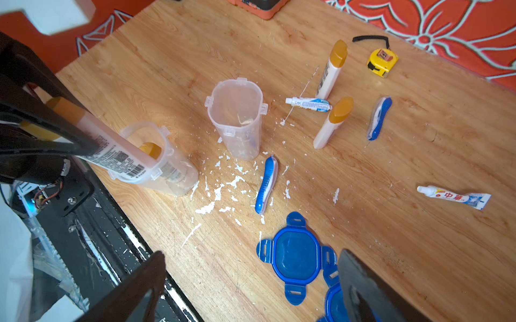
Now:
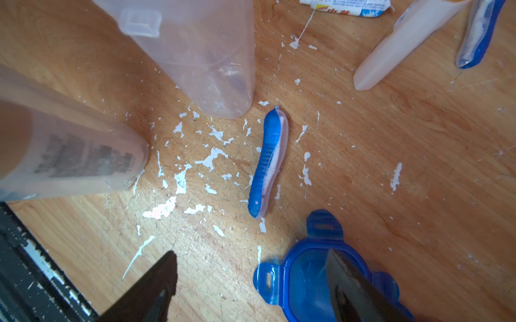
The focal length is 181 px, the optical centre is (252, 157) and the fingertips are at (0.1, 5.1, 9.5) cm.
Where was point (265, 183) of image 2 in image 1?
[264, 196]
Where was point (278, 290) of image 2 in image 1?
[270, 254]
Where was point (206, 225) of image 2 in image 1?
[231, 218]
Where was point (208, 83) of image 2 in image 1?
[236, 140]
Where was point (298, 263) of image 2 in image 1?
[281, 239]
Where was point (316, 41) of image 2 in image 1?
[294, 122]
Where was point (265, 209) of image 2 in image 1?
[264, 210]
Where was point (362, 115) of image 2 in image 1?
[318, 162]
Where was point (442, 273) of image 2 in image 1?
[361, 250]
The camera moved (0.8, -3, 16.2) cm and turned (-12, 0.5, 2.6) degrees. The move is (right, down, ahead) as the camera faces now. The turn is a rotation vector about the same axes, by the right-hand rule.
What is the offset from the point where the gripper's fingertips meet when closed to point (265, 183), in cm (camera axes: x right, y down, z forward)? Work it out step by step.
In image 1: (264, 196)
Lens distortion: small, but non-square pixels can throw off triangulation
Depth: about 17.7 cm
Right of the camera = (x - centre x) * depth / focal length = (265 - 252) * 17.7 / 181 = 1.3 cm
Down from the camera = (y - centre y) * depth / focal length = (183 - 157) * 17.7 / 181 = 2.5 cm
Offset = (right, down, depth) - fingertips = (1.3, 2.5, 17.7) - (0.1, 5.1, 9.5) = (1.2, -2.6, 8.2) cm
If I closed now, would that point be between the fingertips? no
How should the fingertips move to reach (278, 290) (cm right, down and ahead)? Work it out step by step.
In image 1: (270, 254)
Lens distortion: small
Corrected for the turn = (270, 254) rotated by (12, -0.5, -2.6) degrees = (270, 209)
Parallax in y = 209 - 290 = -81 px
Pixels from centre = 209 - 157 = 52 px
Depth = (focal length * move down - pixels from centre * move ahead) / parallax = (181 * (-3) - 52 * 16.2) / (-81) = (-543 - 842.4) / (-81) = -1385.4 / (-81) = 17.1 cm
Right of the camera: about 2.4 cm
Down from the camera: about 11.8 cm
Offset = (right, down, depth) - fingertips = (2.4, 11.8, 17.1) - (0.1, 5.1, 9.5) = (2.3, 6.7, 7.6) cm
If I closed now, would that point be between the fingertips? no
